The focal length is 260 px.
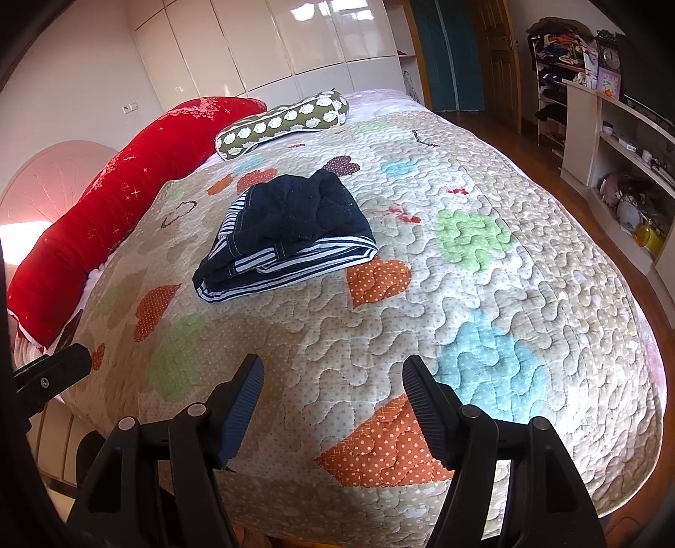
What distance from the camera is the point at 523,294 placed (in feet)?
0.58

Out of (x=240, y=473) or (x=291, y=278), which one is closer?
(x=240, y=473)

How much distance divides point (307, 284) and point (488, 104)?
3286 mm

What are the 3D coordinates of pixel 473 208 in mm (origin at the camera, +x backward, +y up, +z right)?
(-259, 92, 162)

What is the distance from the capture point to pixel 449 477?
121 mm

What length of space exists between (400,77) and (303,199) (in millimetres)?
2192

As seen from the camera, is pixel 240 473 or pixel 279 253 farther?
pixel 279 253

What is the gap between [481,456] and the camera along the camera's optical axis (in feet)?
0.16

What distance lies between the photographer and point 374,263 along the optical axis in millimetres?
241

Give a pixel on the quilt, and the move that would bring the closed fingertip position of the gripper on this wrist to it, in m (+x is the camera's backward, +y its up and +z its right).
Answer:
[485,295], offset (-0.056, 0.031, 0.122)

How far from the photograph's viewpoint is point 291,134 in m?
0.71

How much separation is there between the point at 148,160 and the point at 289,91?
5.412ft

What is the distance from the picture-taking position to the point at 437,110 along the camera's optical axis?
231.8 centimetres

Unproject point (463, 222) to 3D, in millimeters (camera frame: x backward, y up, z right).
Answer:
(-247, 70, 138)

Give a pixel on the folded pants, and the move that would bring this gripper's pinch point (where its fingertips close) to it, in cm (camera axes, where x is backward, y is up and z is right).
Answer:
[291,232], offset (-11.4, 9.0, -4.0)

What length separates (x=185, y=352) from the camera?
24.0 cm

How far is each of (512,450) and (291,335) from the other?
18.5cm

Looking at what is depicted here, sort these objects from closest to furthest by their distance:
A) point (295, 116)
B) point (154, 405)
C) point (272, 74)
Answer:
point (154, 405) < point (295, 116) < point (272, 74)

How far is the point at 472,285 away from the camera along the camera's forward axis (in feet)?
0.64
